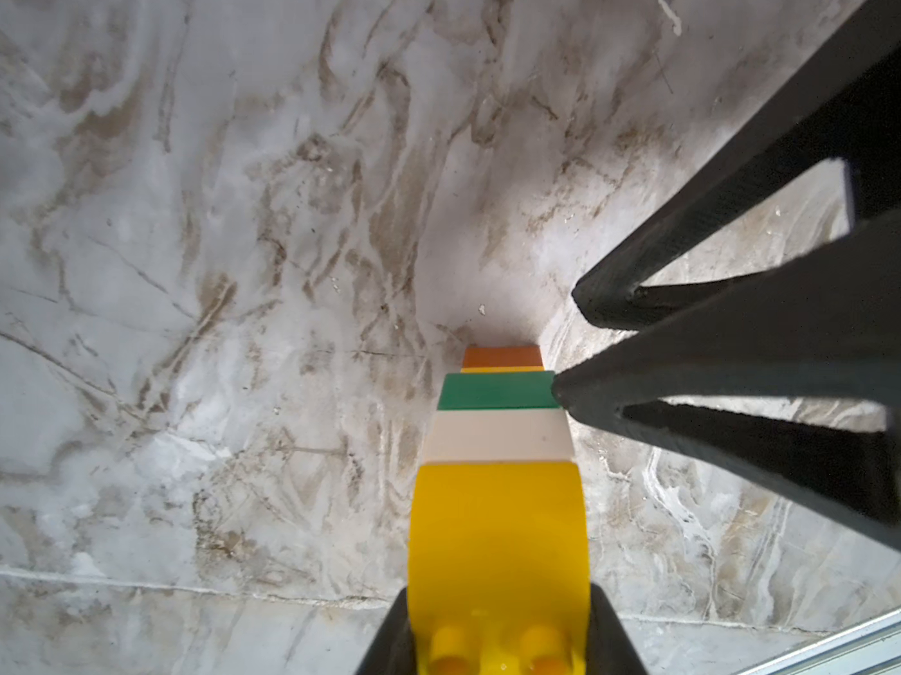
end effector lateral offset to the half-round yellow brick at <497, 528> - left by 0.001 meters
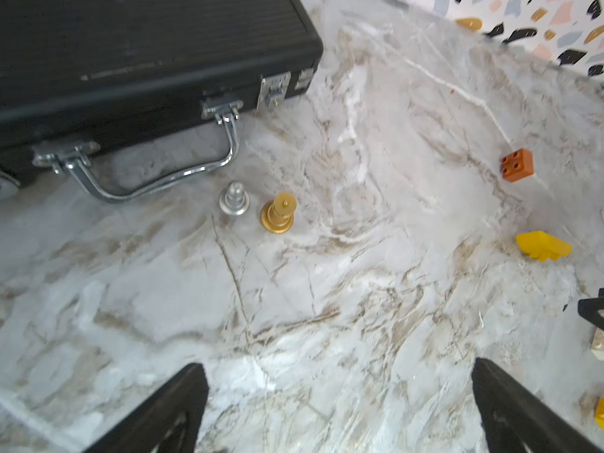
end effector lateral offset to the silver figurine at <234, 200> - left by 0.085 meters
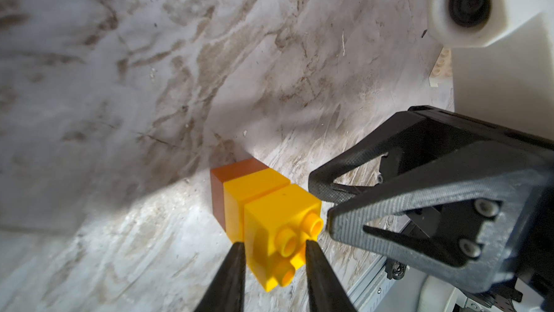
end effector lateral offset to the white brick - right by 0.236 meters
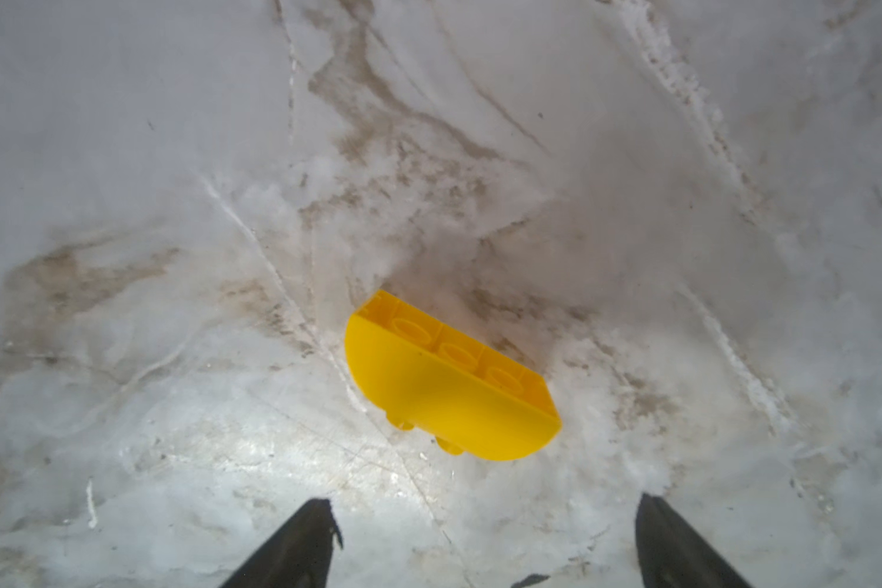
end effector lateral offset to the half-round yellow brick - left by 0.010 meters
